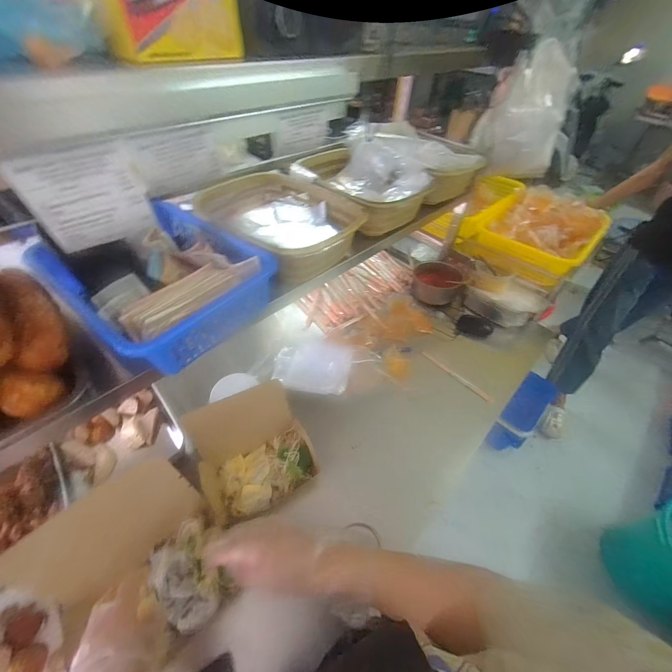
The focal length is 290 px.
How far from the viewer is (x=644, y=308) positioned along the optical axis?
111.0 centimetres

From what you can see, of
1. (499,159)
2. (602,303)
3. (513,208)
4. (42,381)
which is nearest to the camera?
(42,381)

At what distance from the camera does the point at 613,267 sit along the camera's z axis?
3.488 feet

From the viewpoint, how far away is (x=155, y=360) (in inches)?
13.16

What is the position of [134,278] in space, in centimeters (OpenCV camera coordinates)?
(-29.7, -8.6, 42.3)

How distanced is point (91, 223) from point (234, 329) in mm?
212

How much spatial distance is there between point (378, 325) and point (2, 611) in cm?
83.9

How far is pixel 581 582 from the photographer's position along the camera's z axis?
42.92 inches

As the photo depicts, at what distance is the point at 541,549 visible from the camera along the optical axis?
114.5 centimetres

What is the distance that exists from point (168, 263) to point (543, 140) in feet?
2.714

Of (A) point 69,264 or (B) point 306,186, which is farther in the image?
(B) point 306,186

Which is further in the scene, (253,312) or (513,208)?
(513,208)

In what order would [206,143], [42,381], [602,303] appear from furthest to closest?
1. [602,303]
2. [42,381]
3. [206,143]

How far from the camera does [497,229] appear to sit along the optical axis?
36.86 inches

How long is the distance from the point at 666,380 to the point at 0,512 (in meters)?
2.248

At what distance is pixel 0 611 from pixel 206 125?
0.713 m

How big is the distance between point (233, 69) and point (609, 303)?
140.3 cm

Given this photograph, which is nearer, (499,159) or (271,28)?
(271,28)

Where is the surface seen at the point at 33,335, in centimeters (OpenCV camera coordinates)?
(-33.5, 0.0, 31.6)

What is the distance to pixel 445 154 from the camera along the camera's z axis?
0.664 meters

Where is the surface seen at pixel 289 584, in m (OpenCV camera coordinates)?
(-0.053, 0.282, 0.325)

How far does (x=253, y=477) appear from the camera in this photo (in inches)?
21.05

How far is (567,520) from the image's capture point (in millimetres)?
1173
